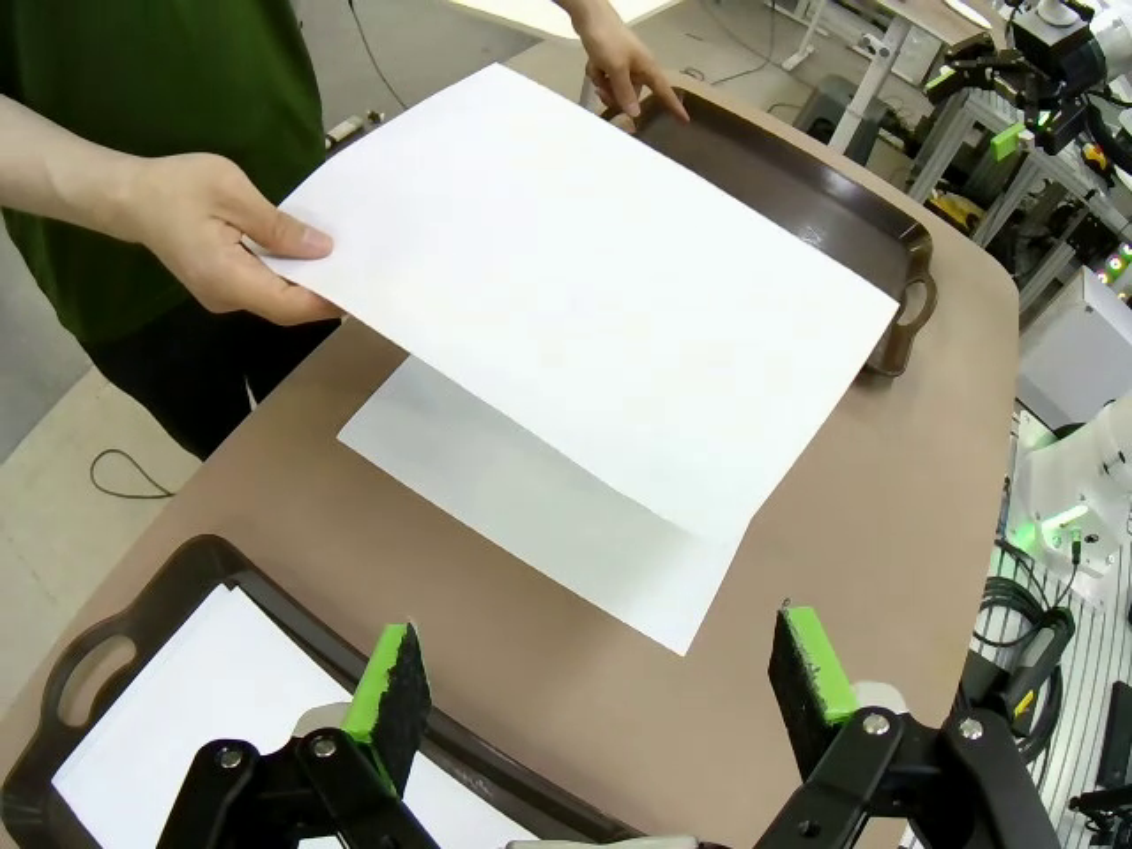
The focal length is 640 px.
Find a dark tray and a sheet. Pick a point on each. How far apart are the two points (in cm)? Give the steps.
Dark tray: pixel (198, 573), depth ≈ 37.0 cm
Sheet: pixel (450, 446), depth ≈ 46.7 cm
Gap across the image ≈ 17.9 cm
Depth gap = 46.7 - 37.0 = 9.7 cm
Straight-line distance = √(gap across the image² + depth gap²) = √(17.9² + 9.7²) = 20.4 cm
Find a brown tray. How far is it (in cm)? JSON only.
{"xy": [752, 163], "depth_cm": 70.6}
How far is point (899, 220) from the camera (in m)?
0.679
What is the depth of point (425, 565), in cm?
42.1
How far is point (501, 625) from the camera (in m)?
0.410
